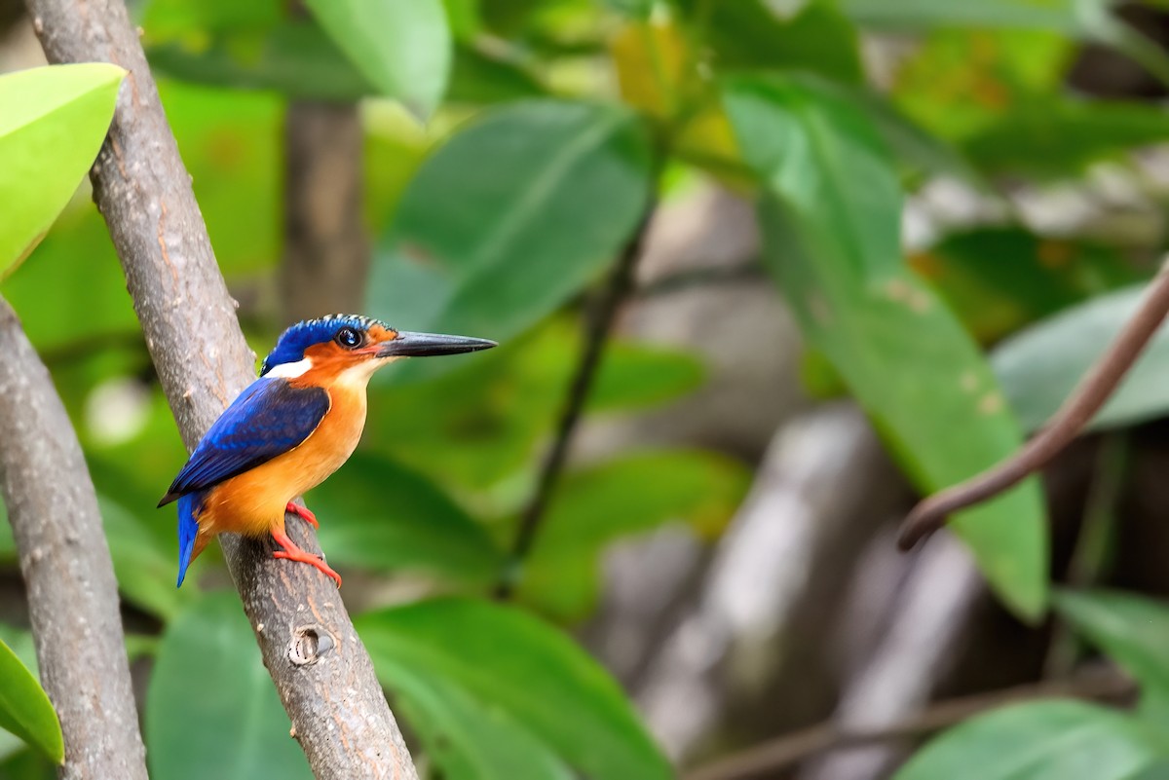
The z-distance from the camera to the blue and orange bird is 0.598 metres.
